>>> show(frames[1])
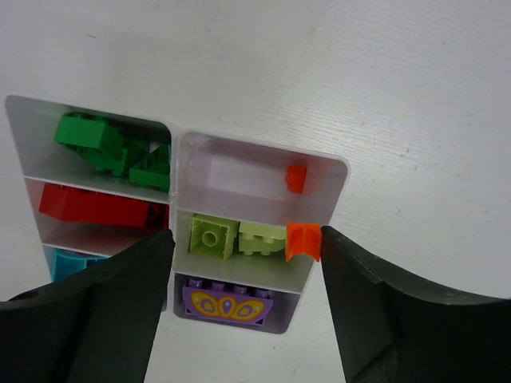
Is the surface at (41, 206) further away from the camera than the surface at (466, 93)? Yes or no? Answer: No.
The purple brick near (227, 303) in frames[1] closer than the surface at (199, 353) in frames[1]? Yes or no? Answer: Yes.
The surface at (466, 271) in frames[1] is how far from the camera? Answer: 318 mm.
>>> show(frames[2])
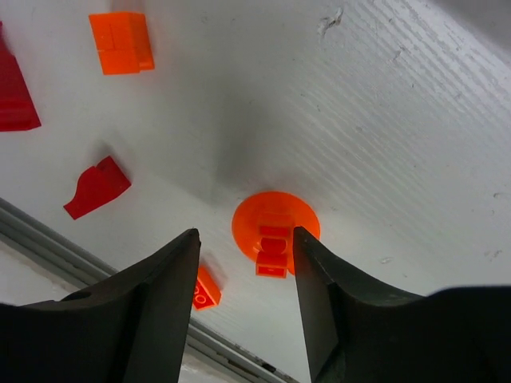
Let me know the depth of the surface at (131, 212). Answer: 178 mm.
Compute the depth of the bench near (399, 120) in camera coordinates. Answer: 136 mm.
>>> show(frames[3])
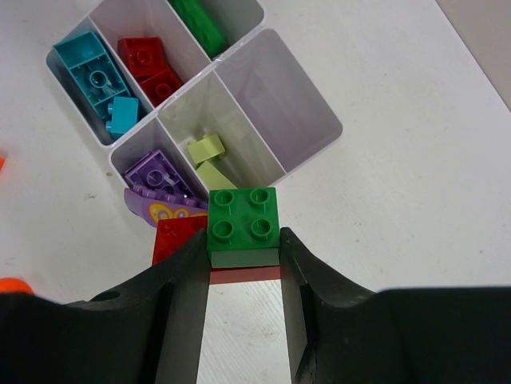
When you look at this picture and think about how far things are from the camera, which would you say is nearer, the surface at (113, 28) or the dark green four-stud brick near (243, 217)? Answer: The dark green four-stud brick near (243, 217).
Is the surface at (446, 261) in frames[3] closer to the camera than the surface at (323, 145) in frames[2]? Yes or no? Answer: No.
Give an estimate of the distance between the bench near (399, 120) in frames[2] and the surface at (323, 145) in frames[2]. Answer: 34 mm.
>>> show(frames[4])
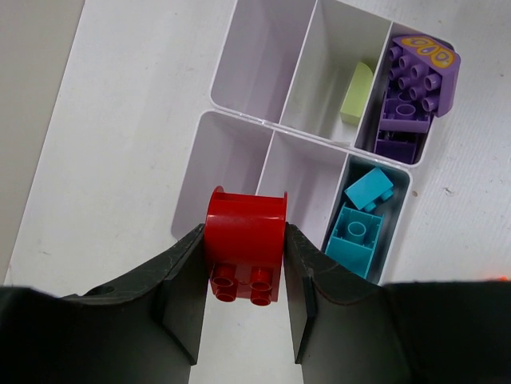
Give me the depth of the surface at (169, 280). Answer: 82 mm.
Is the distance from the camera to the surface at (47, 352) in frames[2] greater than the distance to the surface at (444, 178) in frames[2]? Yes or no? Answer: No.
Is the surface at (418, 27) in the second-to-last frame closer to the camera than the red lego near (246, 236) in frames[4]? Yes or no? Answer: No.
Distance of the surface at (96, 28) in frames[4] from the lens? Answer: 430 mm.
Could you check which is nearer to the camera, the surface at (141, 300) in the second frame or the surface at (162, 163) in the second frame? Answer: The surface at (141, 300) in the second frame.
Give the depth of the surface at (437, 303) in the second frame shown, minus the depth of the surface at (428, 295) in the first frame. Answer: -34 mm.
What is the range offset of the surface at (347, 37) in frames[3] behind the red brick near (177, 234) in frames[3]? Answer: 233 mm.
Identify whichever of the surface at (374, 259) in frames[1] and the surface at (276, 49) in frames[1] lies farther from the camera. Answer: The surface at (276, 49) in frames[1].
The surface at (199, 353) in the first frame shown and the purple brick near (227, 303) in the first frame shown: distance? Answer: 148 mm.
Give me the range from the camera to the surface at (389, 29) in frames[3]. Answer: 412 mm.
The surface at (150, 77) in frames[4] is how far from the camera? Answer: 396 mm.
